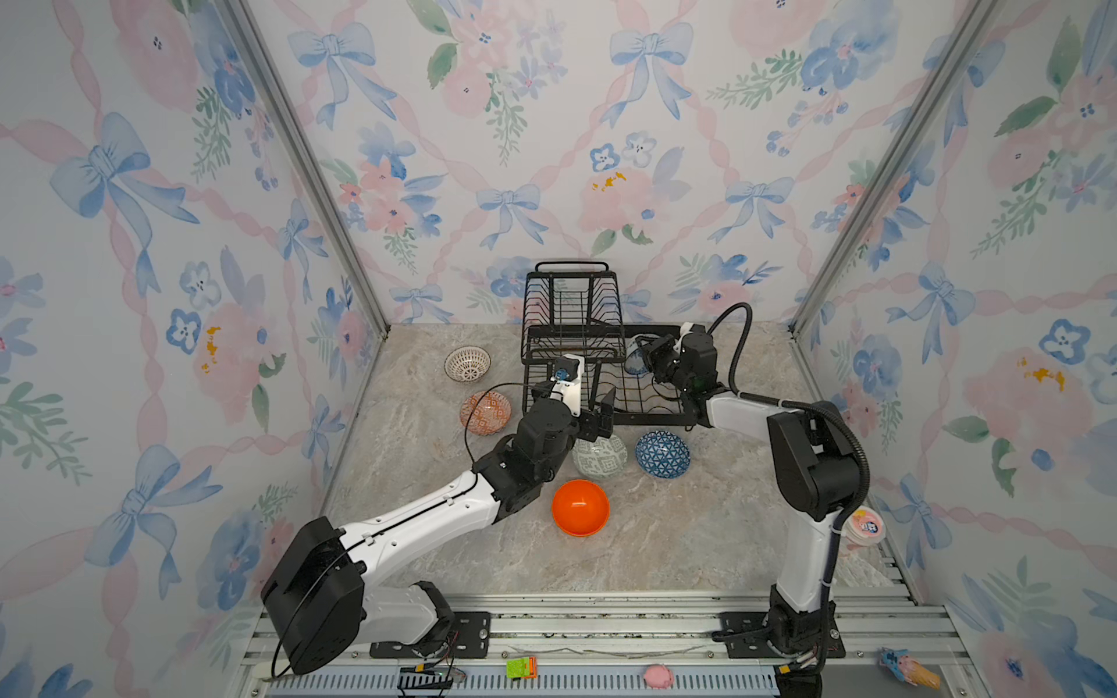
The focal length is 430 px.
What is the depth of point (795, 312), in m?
1.221
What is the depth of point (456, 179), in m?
0.943
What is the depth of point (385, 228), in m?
1.027
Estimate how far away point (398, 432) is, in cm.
101.7
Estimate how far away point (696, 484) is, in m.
0.935
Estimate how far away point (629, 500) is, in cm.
91.4
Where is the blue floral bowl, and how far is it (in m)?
(635, 358), 0.974 m
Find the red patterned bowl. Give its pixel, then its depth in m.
(484, 412), 1.032 m
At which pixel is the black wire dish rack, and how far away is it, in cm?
(575, 310), 98.6 cm
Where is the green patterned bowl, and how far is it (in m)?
(604, 458), 0.960 m
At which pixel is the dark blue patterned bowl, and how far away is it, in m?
(664, 455), 0.963 m
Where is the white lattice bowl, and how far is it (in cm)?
(469, 363), 111.6 cm
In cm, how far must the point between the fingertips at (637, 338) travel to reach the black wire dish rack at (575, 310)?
15.6
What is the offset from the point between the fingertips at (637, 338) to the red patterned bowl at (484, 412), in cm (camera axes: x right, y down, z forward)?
-35.5, 17.2, 4.8
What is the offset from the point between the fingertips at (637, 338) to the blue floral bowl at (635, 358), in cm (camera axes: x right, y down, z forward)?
-0.7, 4.4, -1.0
